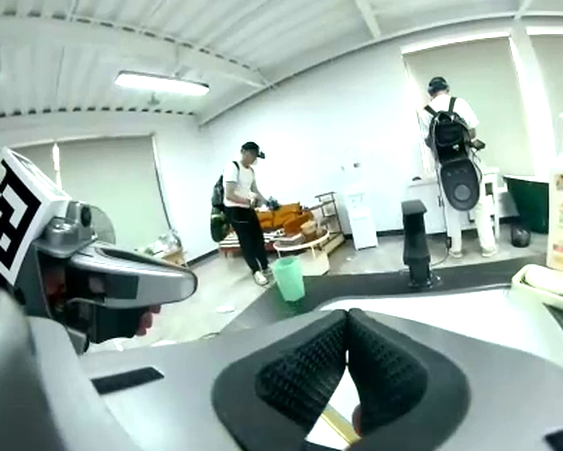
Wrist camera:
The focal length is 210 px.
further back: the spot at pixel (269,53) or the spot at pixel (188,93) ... the spot at pixel (188,93)
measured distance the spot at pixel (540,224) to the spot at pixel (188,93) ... 5.31 metres
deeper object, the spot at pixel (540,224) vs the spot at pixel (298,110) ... the spot at pixel (298,110)
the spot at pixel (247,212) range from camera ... 2.44 metres
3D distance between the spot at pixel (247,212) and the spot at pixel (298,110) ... 1.82 metres
